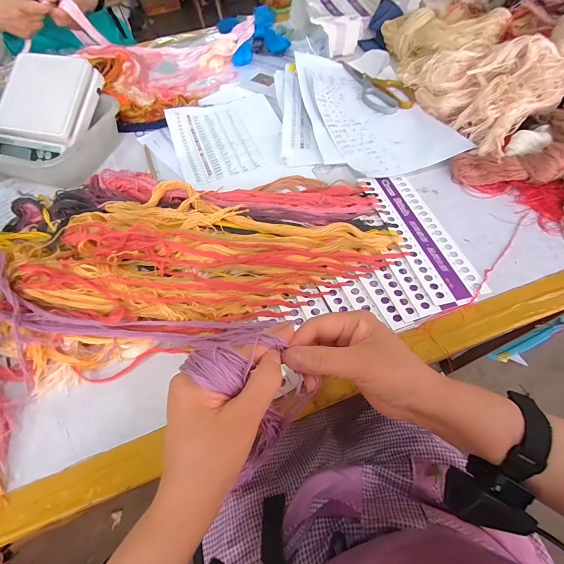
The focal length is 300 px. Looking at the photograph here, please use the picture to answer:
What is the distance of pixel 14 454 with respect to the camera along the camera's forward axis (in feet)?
1.042

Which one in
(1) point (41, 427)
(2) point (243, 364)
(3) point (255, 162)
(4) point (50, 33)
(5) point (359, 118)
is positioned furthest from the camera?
(4) point (50, 33)

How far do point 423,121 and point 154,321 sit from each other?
586 mm

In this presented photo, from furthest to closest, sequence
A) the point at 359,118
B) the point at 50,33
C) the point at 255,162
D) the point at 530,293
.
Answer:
the point at 50,33
the point at 359,118
the point at 255,162
the point at 530,293

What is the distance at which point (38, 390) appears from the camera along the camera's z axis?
13.45 inches

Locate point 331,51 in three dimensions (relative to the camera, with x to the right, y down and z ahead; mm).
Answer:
(116, -536, 706)

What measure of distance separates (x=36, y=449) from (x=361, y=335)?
358mm

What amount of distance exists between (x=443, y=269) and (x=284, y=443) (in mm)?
366

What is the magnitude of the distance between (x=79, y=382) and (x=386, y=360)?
1.127ft

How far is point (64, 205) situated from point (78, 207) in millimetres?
16

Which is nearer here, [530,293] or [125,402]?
[125,402]

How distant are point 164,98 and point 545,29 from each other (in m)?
0.722

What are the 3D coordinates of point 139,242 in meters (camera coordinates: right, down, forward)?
(-0.183, -0.051, 0.389)

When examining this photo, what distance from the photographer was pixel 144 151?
0.560 metres

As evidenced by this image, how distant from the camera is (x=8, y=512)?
0.957 ft

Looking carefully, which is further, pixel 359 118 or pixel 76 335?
pixel 359 118

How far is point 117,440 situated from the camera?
1.055ft

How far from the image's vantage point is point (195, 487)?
0.181 metres

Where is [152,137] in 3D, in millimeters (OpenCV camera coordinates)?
(-251, -280, 586)

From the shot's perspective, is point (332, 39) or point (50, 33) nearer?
point (332, 39)

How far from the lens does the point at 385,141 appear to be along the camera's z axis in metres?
0.539

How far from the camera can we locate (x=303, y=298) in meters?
0.389

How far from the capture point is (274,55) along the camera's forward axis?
73.2cm
